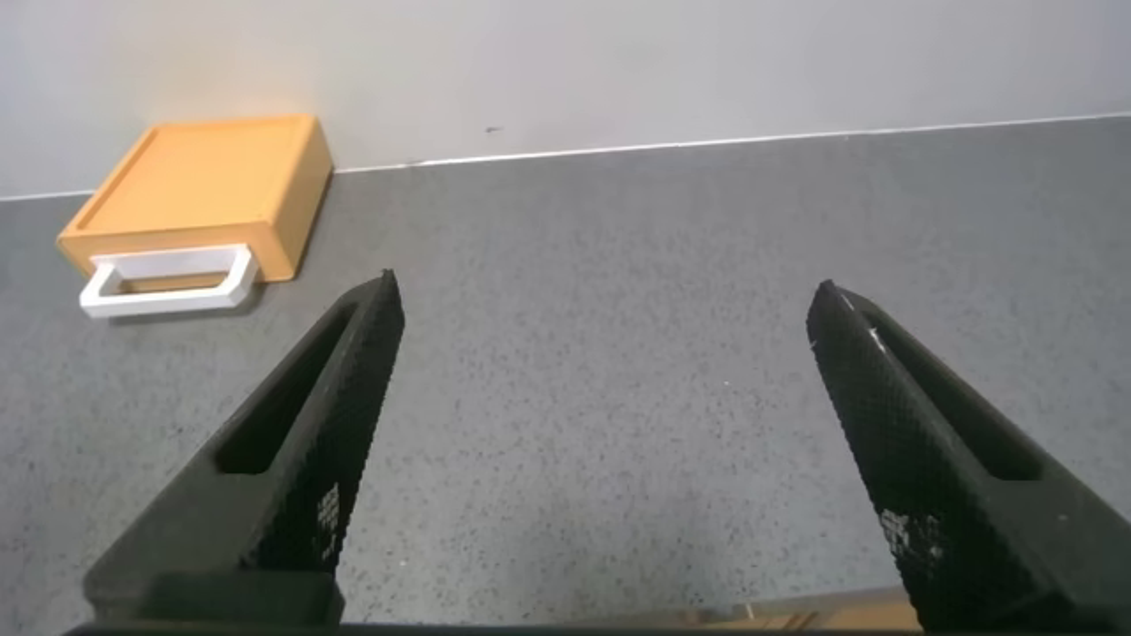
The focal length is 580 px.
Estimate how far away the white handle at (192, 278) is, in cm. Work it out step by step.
Real size ≈ 15.6 cm
Opposite edges: (86, 287), (255, 274)
Apparent size = √((255 - 86)² + (287 - 274)²) = 169 px
Depth = focal length · real size / apparent size = 580 · 15.6 / 169 = 53.5 cm
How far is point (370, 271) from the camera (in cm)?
60.2
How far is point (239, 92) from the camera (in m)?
0.661
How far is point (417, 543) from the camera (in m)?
0.395
